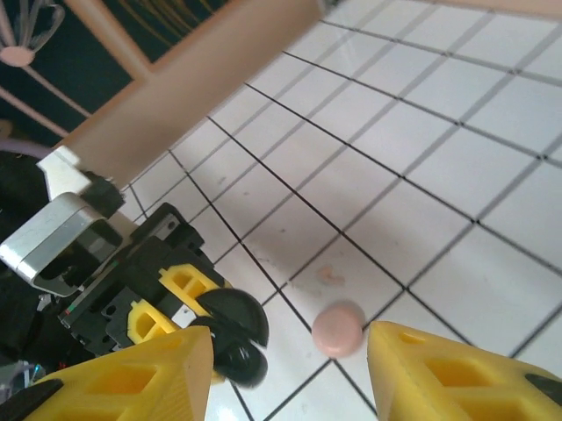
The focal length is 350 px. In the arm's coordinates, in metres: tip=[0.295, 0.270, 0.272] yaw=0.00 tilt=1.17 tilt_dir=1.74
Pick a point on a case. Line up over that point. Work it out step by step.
Case: pixel (235, 331)
Going straight down, the gripper lands: below the picture
Error right in the picture ≈ -0.052 m
Error up in the picture ≈ 0.031 m
Picture right, in the arm's axes = (cos(yaw), sin(yaw)) = (cos(0.00), sin(0.00)) = (1.000, 0.000)
Picture up, in the arm's axes = (-sin(yaw), cos(yaw)) = (0.000, 1.000)
Move = error right × picture right + error up × picture up = -0.052 × (1.000, 0.000) + 0.031 × (0.000, 1.000) = (-0.052, 0.031) m
New position = tip + move = (0.295, 0.270) + (-0.052, 0.031) = (0.243, 0.301) m
Distance to move = √((-0.052)² + 0.031²) = 0.061 m
Already lined up (within 0.02 m)? 0.061 ≥ 0.02, so no
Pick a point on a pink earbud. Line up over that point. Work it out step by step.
Pink earbud: pixel (338, 329)
Going straight down, the gripper lands: below the picture
Error right in the picture ≈ -0.041 m
Error up in the picture ≈ 0.090 m
Picture right, in the arm's axes = (cos(yaw), sin(yaw)) = (cos(0.00), sin(0.00)) = (1.000, 0.000)
Picture up, in the arm's axes = (-sin(yaw), cos(yaw)) = (0.000, 1.000)
Move = error right × picture right + error up × picture up = -0.041 × (1.000, 0.000) + 0.090 × (0.000, 1.000) = (-0.041, 0.090) m
New position = tip + move = (0.295, 0.270) + (-0.041, 0.090) = (0.254, 0.360) m
Distance to move = √((-0.041)² + 0.090²) = 0.099 m
Already lined up (within 0.02 m)? 0.099 ≥ 0.02, so no
